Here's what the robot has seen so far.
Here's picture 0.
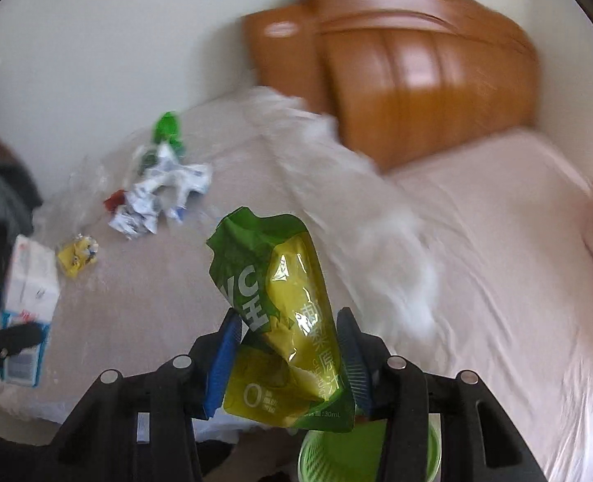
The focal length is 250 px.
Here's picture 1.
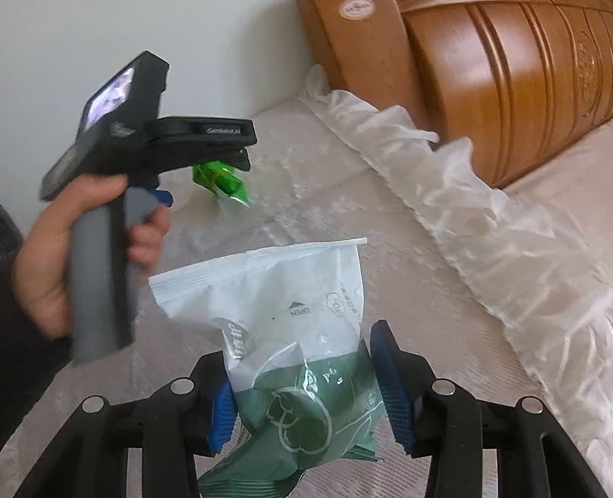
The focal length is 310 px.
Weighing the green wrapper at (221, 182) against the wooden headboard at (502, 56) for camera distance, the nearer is the green wrapper.
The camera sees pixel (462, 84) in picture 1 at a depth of 42.6 cm.
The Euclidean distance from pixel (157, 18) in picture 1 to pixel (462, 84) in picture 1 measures 51.3 cm.
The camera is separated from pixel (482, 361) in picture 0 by 38.7 cm.
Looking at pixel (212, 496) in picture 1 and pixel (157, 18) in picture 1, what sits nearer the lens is pixel (212, 496) in picture 1.
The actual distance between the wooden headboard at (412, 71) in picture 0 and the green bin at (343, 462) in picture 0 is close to 103.4 cm.
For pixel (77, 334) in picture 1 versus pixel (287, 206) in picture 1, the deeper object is pixel (287, 206) in picture 1.
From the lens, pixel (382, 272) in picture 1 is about 23.8 cm away.
